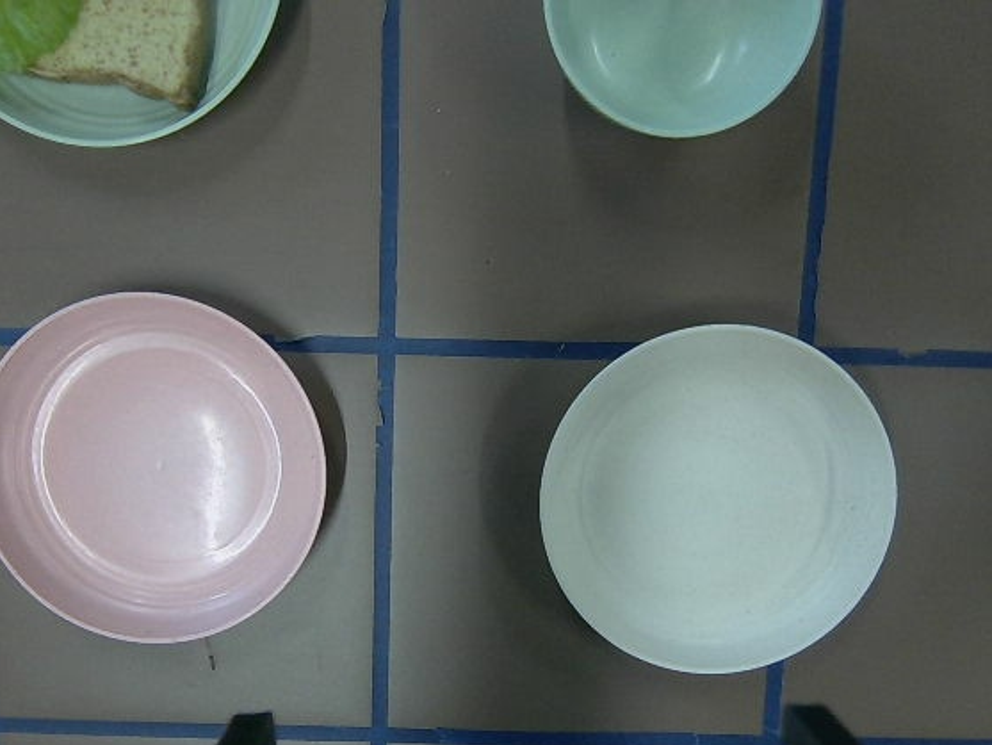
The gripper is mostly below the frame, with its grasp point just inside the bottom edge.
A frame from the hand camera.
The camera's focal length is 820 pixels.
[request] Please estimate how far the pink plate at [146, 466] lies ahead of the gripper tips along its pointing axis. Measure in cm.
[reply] 34 cm
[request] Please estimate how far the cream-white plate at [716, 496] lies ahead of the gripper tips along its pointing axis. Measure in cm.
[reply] 33 cm
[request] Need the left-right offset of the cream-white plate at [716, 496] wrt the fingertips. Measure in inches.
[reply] right 6 in
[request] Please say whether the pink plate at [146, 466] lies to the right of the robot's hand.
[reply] no
